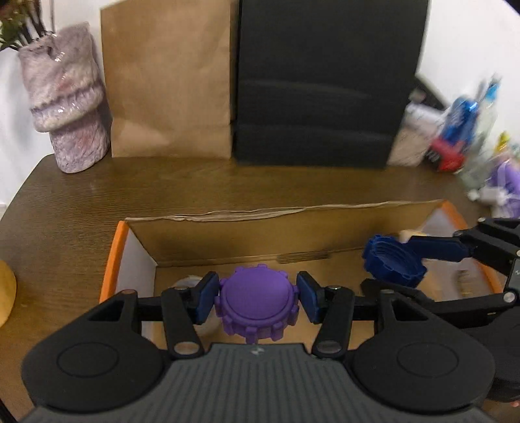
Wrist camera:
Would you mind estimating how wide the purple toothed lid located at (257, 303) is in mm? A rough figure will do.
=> Best guess: 47 mm.
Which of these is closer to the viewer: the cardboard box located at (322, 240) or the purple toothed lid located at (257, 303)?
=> The purple toothed lid.
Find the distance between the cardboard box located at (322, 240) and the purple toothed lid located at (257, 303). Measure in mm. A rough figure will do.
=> Best guess: 125 mm.
